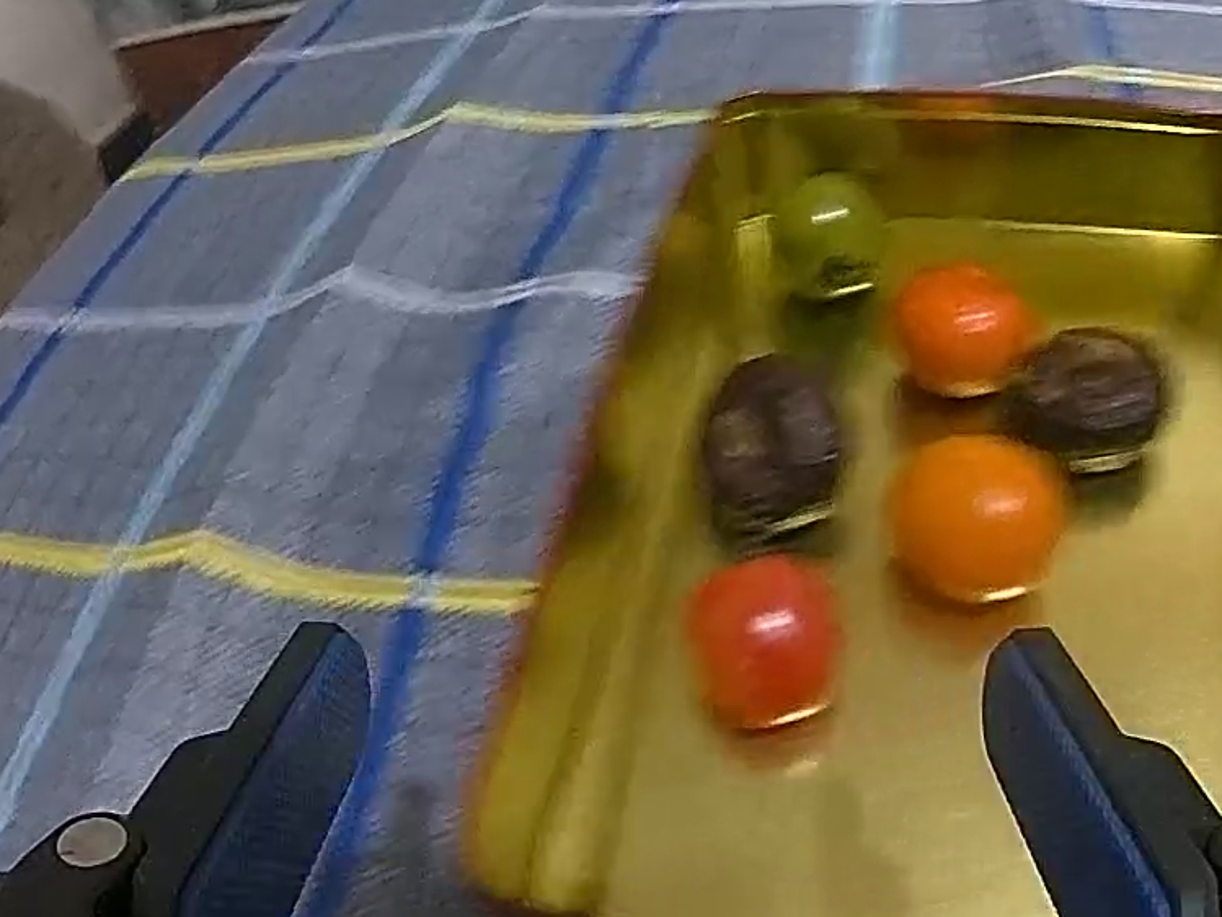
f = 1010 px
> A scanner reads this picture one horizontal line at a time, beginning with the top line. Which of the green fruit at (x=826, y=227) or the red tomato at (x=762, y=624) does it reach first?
the green fruit
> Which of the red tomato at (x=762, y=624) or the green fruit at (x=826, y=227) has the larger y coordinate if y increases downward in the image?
the red tomato
